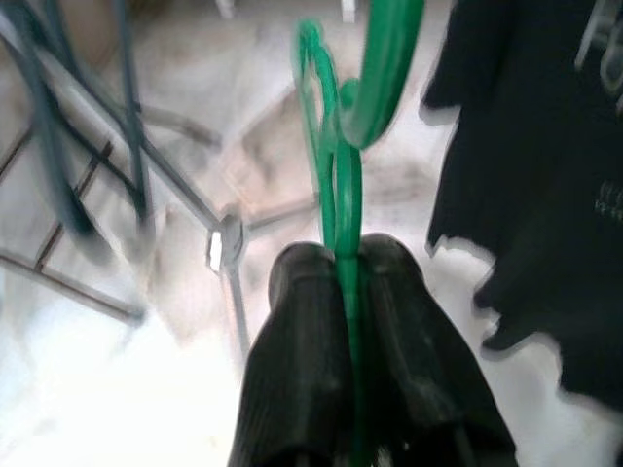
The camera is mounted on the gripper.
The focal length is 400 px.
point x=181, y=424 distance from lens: 29.5 inches
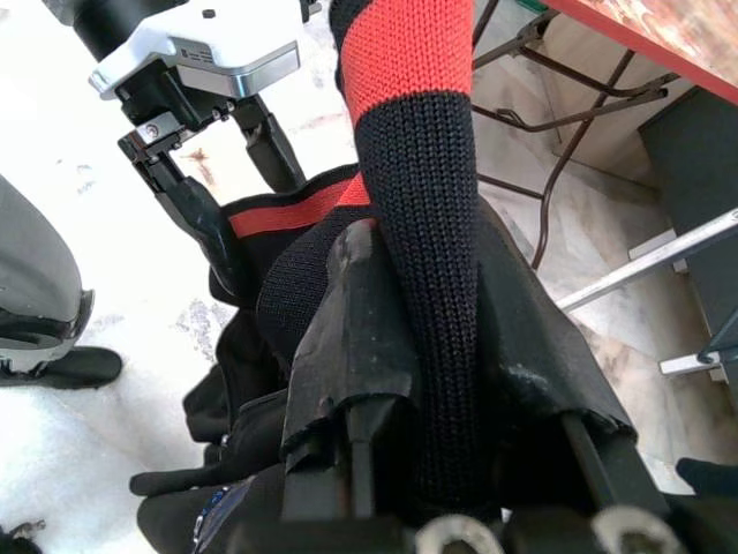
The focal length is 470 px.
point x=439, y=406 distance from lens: 2.4 inches
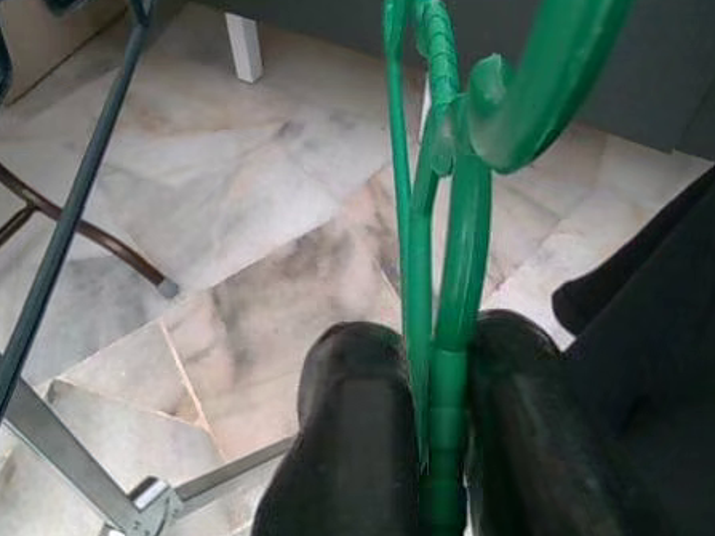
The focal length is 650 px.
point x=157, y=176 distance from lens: 45.1 inches
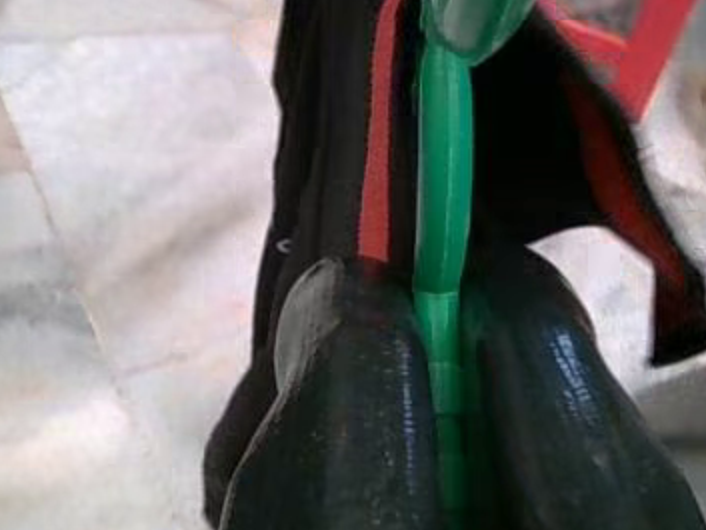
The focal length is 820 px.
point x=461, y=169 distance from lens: 3.2 inches
